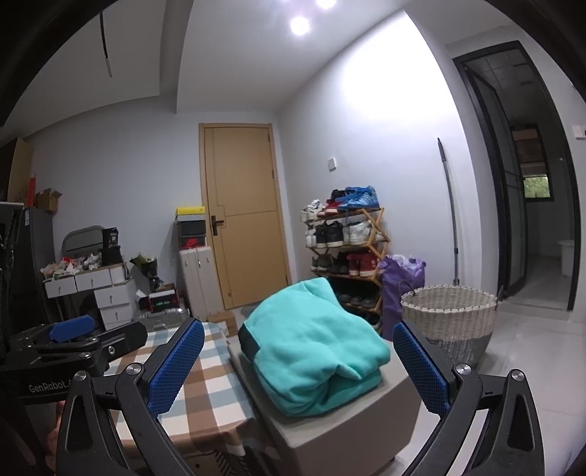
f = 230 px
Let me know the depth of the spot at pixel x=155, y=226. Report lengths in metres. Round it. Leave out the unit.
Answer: 1.94
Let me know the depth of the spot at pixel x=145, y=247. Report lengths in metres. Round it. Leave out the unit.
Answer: 1.89
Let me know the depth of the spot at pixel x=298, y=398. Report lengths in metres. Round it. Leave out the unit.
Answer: 0.27
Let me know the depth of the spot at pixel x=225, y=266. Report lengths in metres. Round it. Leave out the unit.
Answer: 2.33
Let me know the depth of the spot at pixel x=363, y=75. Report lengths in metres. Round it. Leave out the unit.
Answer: 1.26
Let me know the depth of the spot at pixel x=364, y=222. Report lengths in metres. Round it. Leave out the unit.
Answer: 1.45
